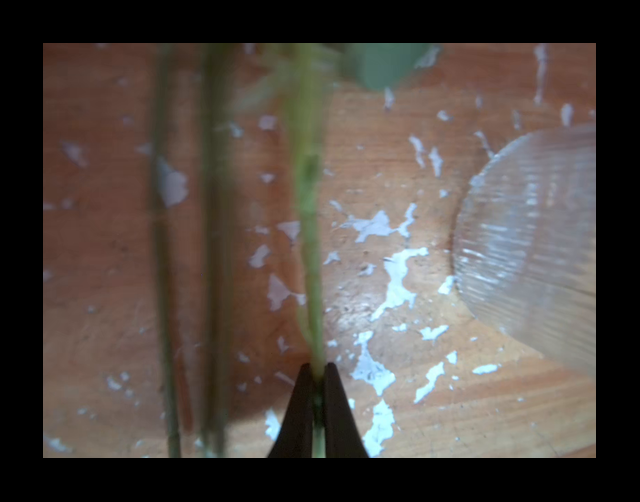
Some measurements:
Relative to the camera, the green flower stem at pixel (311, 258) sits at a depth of nine centimetres.
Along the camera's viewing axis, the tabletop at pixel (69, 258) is seven centimetres out.
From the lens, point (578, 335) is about seven centimetres away.
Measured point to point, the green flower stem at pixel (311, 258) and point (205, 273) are four centimetres apart.
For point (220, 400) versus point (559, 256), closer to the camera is point (559, 256).
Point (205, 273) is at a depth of eight centimetres.
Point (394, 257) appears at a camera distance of ten centimetres.
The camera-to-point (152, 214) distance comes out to eight centimetres.
